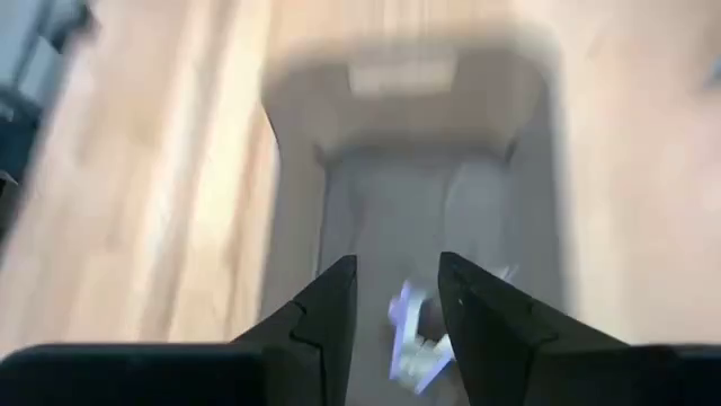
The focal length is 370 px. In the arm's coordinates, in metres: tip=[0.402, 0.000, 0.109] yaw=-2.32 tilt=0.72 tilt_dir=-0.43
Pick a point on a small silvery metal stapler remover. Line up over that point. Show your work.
Small silvery metal stapler remover: at (414, 338)
Spot straight below the gripper: (431, 296)
Error right in the picture: about -0.010 m
Error up in the picture: about -0.023 m
Picture right, in the arm's axes = (cos(yaw), sin(yaw)) = (cos(-2.32), sin(-2.32)) = (-0.681, -0.732)
Picture up, in the arm's axes = (-sin(yaw), cos(yaw)) = (0.732, -0.681)
Move = error right * picture right + error up * picture up = -0.010 * (-0.681, -0.732) + (-0.023) * (0.732, -0.681) = (-0.010, 0.023) m
Goal = tip + move = (0.402, 0.000) + (-0.010, 0.023) = (0.392, 0.023) m
Length of the move = sqrt((-0.010)^2 + 0.023^2) = 0.025 m
Lined up already (within 0.02 m)? 0.025 >= 0.02, so no
